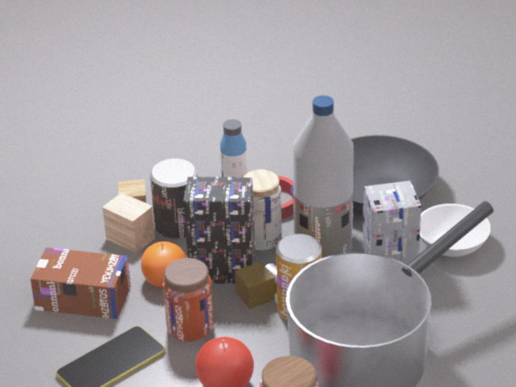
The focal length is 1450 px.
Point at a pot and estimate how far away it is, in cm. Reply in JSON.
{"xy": [368, 314], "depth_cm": 214.1}
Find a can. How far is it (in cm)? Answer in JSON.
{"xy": [170, 196], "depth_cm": 224.7}
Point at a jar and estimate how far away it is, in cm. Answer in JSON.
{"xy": [188, 299], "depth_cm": 205.3}
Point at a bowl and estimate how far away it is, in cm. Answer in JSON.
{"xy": [444, 221], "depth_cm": 229.5}
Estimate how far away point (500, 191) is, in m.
2.380
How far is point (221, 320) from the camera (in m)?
2.145
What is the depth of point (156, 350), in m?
2.085
